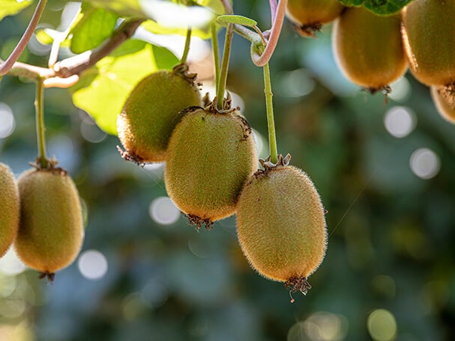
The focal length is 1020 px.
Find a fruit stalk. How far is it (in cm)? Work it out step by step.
Pixel: (270, 113)
Endpoints: (266, 63), (274, 161)
Size in pixels = √((274 − 266)² + (161 − 63)²) = 98 px
Physical size ≈ 4.9 cm
Depth = focal length × physical size ÷ size in pixels = 1020 × 4.9 ÷ 98 = 51.0 cm
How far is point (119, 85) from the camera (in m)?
0.662
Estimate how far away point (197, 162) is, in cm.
49.4
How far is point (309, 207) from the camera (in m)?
0.491
